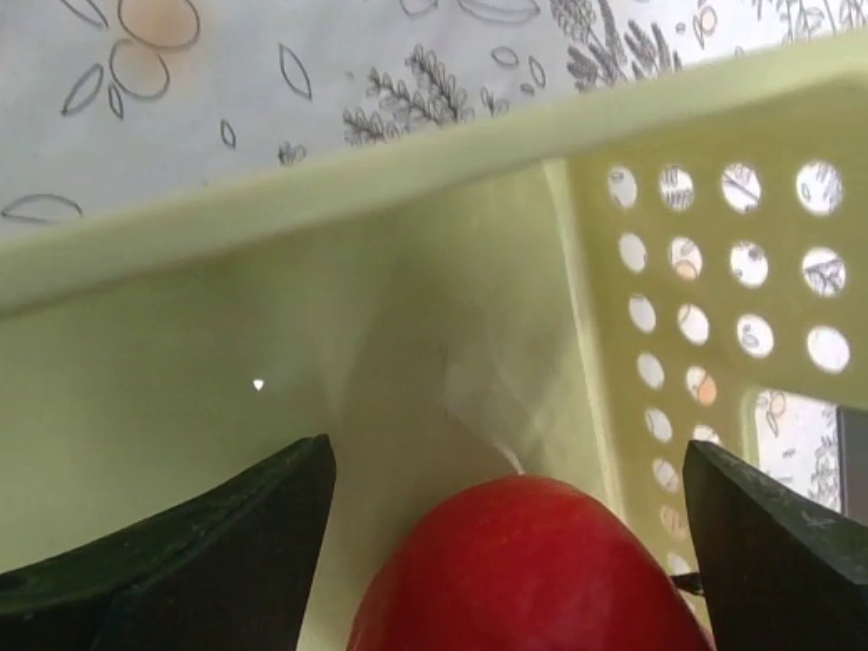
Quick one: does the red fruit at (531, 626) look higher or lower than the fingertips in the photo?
lower
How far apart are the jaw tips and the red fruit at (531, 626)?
roughly 0.037 metres
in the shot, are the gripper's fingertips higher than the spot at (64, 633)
yes
